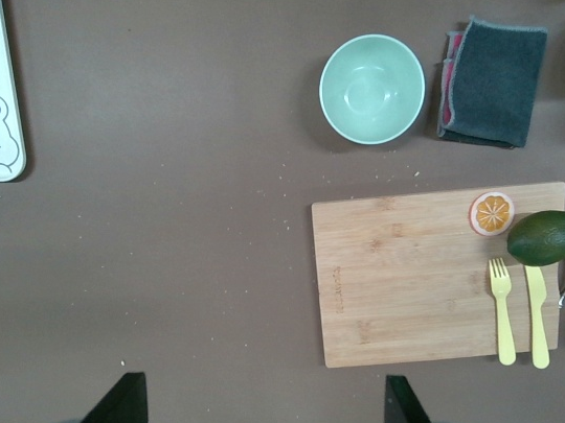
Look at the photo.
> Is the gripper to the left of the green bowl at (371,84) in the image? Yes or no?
yes
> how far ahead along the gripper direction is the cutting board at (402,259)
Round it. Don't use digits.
fifteen inches
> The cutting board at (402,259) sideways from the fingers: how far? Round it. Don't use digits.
six inches to the right
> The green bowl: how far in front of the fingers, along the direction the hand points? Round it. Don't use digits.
fourteen inches
